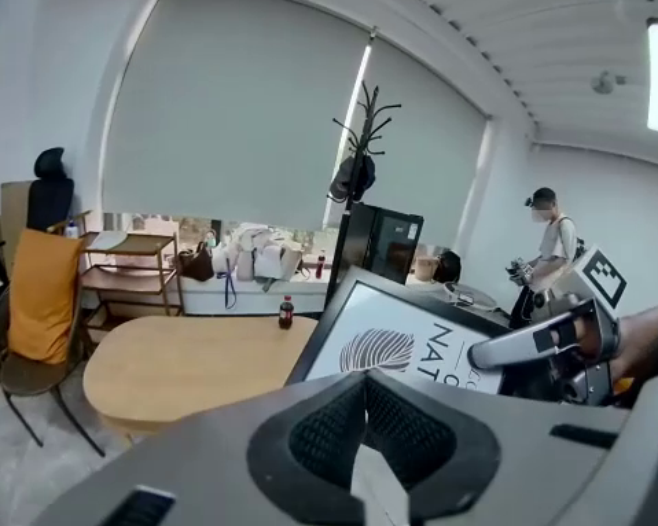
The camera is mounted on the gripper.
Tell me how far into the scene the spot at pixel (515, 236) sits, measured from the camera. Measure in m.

2.350

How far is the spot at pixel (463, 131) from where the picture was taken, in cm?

178.3

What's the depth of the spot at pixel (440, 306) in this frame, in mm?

186

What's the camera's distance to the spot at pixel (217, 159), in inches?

52.5

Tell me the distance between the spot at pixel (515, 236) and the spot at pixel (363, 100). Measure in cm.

284.3

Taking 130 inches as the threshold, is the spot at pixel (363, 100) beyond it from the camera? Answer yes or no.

no

